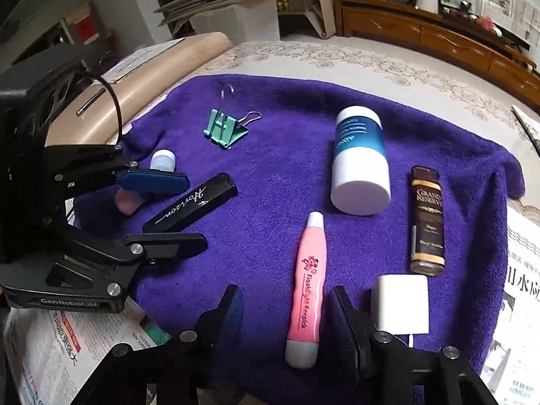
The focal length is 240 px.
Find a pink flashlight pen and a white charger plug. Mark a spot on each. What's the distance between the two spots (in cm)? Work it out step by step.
Pink flashlight pen: pixel (307, 288), depth ≈ 11.8 cm
White charger plug: pixel (400, 310), depth ≈ 9.3 cm
Gap across the image ≈ 4.1 cm
Depth gap = 11.8 − 9.3 = 2.5 cm
Total distance = √(gap across the image² + depth gap²) = √(4.1² + 2.5²) = 4.8 cm
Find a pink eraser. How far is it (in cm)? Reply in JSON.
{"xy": [125, 204], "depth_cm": 16.5}
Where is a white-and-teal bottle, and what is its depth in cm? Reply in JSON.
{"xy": [360, 166], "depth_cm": 12.1}
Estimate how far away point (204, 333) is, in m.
0.079
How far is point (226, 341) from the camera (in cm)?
8.6
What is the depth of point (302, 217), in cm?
15.1
